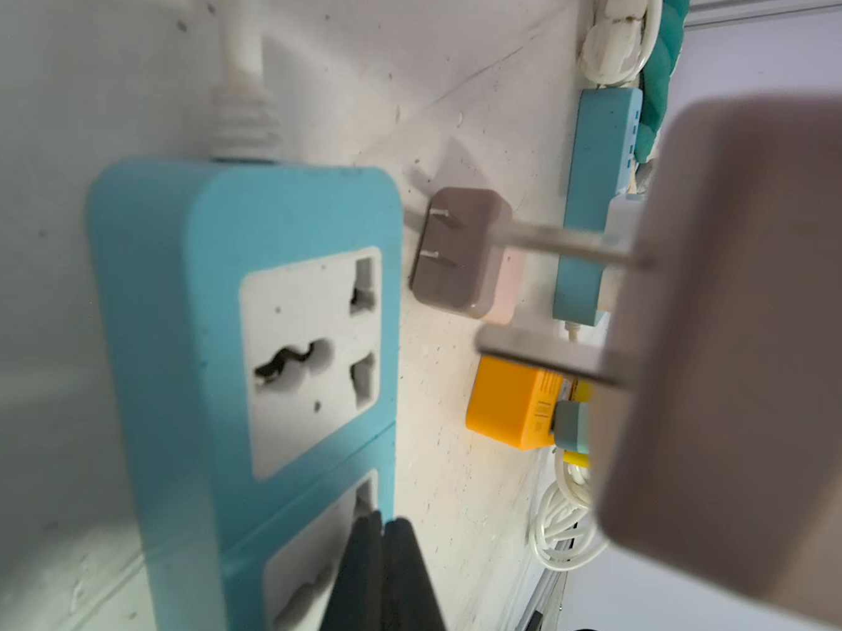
> Which way is the blue power strip at 187,323 from the fingertips, left or right, and how far? In inches, please.
1.1 in left
> how much up/down does the arm need to go, in the gripper frame, to face the blue power strip at 187,323 straight on
In inches, please.
2.4 in up
